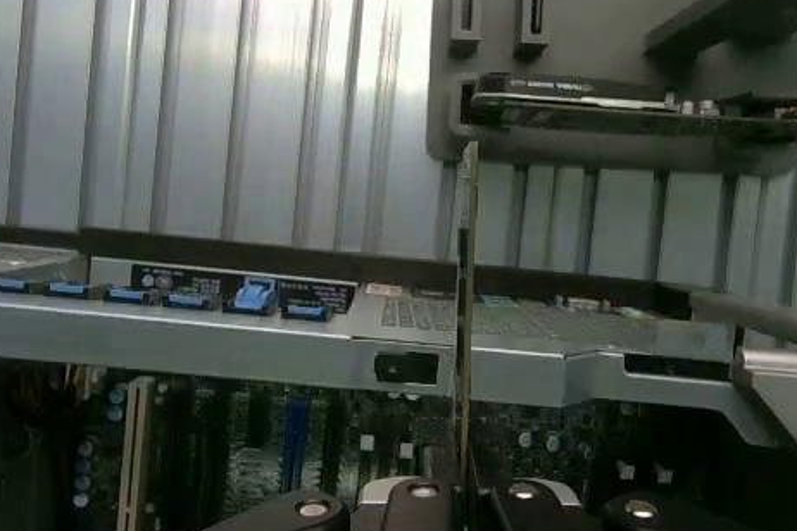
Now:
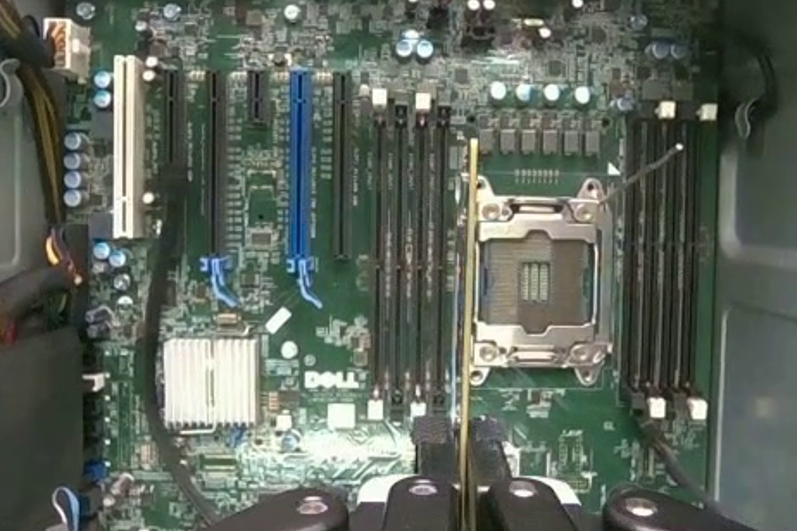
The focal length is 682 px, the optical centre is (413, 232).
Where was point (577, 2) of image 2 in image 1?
hidden
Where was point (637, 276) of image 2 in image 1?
out of view
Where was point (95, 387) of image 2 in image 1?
out of view
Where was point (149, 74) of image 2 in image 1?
[159, 399]
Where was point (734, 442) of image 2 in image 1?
out of view
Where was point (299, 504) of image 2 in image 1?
on the gripper
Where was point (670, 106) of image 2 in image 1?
[631, 470]
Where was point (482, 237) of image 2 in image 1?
out of view
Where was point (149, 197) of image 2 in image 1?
[150, 507]
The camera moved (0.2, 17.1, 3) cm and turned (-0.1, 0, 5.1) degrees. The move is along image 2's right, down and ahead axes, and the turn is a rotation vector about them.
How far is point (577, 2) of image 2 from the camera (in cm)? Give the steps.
Same point in image 1: hidden, so can't triangulate
Depth ~ 32.4 cm
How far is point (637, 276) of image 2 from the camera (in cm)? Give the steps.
Same point in image 1: out of view, so can't triangulate
Depth ~ 33.7 cm
